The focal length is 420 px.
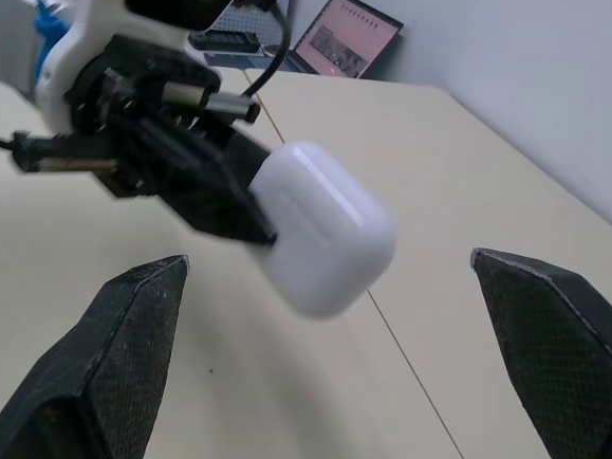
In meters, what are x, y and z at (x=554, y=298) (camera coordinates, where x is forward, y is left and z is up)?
(0.072, -0.043, -0.012)

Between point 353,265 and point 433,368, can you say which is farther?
point 433,368

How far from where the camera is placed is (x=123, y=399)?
6.5cm

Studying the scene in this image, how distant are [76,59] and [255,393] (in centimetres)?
20.1

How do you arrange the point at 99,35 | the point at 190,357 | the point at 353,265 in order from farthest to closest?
the point at 190,357, the point at 99,35, the point at 353,265

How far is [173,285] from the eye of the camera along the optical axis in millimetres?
94

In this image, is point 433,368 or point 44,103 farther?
point 433,368

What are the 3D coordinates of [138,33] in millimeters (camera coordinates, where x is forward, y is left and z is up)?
(155, 64, 75)

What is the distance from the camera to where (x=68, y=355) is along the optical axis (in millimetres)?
61

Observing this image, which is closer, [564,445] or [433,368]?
[564,445]

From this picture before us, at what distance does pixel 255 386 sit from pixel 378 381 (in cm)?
8.5

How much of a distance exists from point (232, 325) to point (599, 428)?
24.5 cm

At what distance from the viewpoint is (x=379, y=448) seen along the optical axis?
0.813 ft

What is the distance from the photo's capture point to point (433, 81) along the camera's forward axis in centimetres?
82.6

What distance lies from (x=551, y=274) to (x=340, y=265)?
1.93 inches

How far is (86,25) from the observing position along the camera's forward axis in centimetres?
14.6

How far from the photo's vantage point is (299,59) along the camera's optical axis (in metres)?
1.08

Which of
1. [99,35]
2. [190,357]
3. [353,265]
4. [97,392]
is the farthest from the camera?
[190,357]

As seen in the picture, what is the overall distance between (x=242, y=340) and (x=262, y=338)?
1.4 centimetres

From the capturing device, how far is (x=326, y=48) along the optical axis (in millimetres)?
1020

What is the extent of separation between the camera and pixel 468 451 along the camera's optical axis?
0.855 feet

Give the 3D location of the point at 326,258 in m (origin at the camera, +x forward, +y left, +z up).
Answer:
(0.111, -0.005, -0.008)
